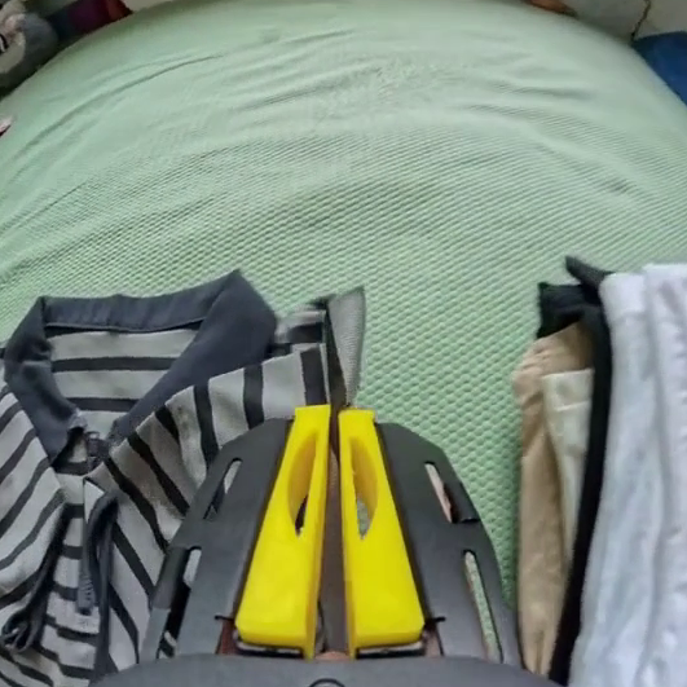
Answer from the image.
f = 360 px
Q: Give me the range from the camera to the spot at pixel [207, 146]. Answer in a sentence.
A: Seen from the camera, the spot at pixel [207, 146] lies at a depth of 44.8 centimeters.
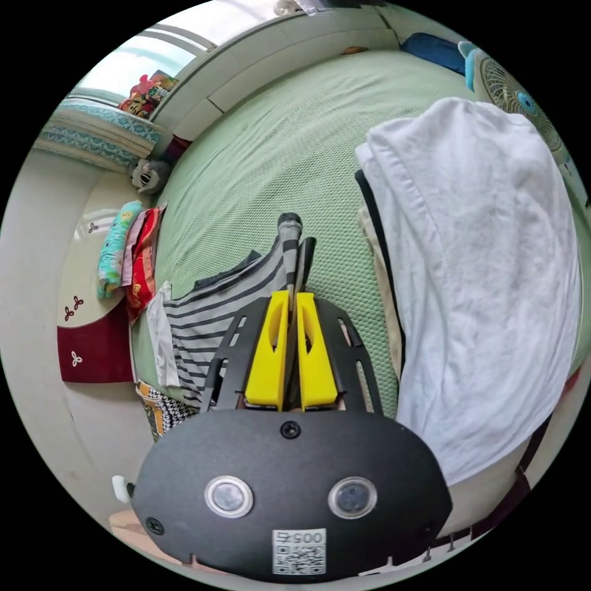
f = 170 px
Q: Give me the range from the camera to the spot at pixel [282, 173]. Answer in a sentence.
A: Seen from the camera, the spot at pixel [282, 173] lies at a depth of 36.6 centimeters.
